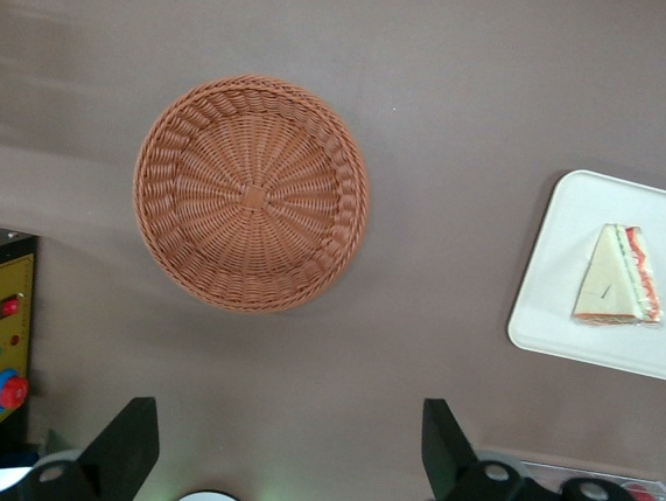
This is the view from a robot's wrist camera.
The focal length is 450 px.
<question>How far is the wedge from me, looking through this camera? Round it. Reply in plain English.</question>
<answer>Relative to the camera, the wedge sits at a depth of 60 cm.</answer>
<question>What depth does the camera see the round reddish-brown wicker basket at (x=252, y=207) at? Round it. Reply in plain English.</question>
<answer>The round reddish-brown wicker basket at (x=252, y=207) lies at roughly 60 cm from the camera.</answer>
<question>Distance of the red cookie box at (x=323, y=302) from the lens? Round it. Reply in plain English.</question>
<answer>This photo doesn't show any red cookie box.</answer>
